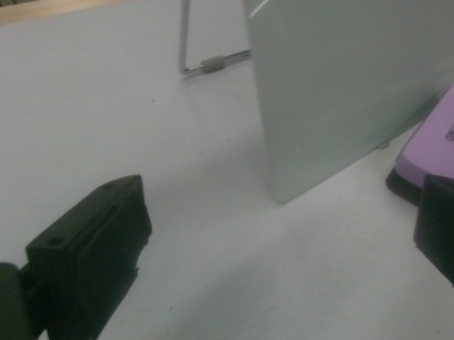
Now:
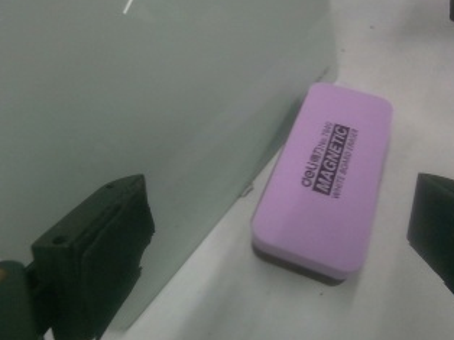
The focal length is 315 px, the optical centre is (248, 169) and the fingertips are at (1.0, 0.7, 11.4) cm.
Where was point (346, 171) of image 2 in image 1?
out of view
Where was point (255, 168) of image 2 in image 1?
[392, 133]
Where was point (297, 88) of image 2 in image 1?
[436, 87]
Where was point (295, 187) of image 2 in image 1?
[440, 139]
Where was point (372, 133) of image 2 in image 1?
out of view
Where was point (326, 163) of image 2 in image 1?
out of view
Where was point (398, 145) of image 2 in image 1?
out of view
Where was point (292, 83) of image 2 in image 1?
[432, 83]
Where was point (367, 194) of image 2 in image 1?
out of view
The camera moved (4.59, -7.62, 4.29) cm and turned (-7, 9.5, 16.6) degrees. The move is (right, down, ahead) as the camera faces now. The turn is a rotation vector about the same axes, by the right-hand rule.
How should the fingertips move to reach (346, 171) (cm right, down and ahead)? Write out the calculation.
In image 1: out of view, so can't triangulate
Depth ~ 15.6 cm
Right of the camera = (x - centre x) * depth / focal length = (346 - 248) * 15.6 / 315 = 4.9 cm
Down from the camera = (y - centre y) * depth / focal length = (171 - 169) * 15.6 / 315 = 0.1 cm
From the fingertips = (right, down, depth) - fingertips = (4.9, 0.1, 15.6) - (1.0, 0.7, 11.4) = (3.9, -0.6, 4.2) cm
Is that point where the fingertips would close? no
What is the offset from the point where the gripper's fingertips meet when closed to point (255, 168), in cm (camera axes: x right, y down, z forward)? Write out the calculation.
In image 1: (392, 133)
Lens distortion: small
Corrected for the turn = (392, 133) rotated by (7, -9.5, -16.6) degrees = (316, 65)
Disparity in y = 65 - 168 = -103 px
Pixels from centre = 65 - 169 = -104 px
Depth = (focal length * move down - pixels from centre * move ahead) / disparity = (315 * (-7.62) - (-104) * 4.29) / (-103) = (-2400.3 - (-446.16)) / (-103) = -1954.14 / (-103) = 19.0 cm
Right of the camera = (x - centre x) * depth / focal length = (255 - 248) * 19.0 / 315 = 0.4 cm
Down from the camera = (y - centre y) * depth / focal length = (168 - 169) * 19.0 / 315 = -0.1 cm
From the fingertips = (right, down, depth) - fingertips = (0.4, -0.1, 19.0) - (1.0, 0.7, 11.4) = (-0.6, -0.8, 7.6) cm
Is that point where the fingertips would close? no
